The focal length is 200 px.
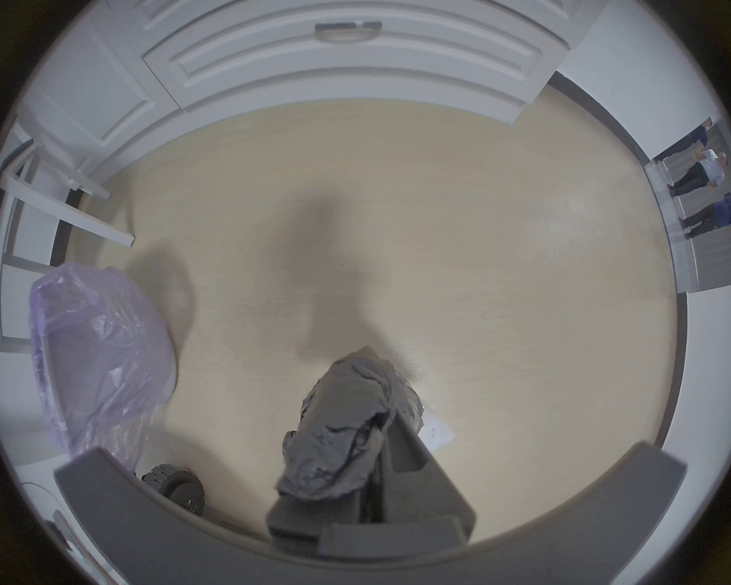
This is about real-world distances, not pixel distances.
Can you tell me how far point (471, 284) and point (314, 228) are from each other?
10.12 inches

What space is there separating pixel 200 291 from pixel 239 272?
0.089 m

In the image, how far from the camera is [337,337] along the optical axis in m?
0.270

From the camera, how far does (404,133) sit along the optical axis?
1.044 ft

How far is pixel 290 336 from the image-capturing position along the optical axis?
26.8cm

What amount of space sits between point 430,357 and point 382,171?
30.9 centimetres

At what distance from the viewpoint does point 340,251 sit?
284 mm

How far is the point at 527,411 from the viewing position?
0.848 feet

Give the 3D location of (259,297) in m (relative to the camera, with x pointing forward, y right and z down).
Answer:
(0.274, -0.159, 0.006)

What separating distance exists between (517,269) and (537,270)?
52 mm

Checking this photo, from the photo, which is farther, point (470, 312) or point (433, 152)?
point (433, 152)

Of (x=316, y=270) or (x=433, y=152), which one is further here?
(x=433, y=152)

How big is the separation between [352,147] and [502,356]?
441 mm

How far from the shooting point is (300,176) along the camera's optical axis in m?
0.299

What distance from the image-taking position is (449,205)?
0.300 meters

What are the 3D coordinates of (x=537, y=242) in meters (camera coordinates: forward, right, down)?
(0.300, 0.330, -0.096)

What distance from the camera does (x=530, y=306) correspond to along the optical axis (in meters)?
0.283

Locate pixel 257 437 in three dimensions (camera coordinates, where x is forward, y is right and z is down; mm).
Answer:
(244, -172, 229)

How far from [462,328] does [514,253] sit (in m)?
0.171

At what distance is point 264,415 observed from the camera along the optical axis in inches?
9.87

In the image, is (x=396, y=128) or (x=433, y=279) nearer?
(x=433, y=279)
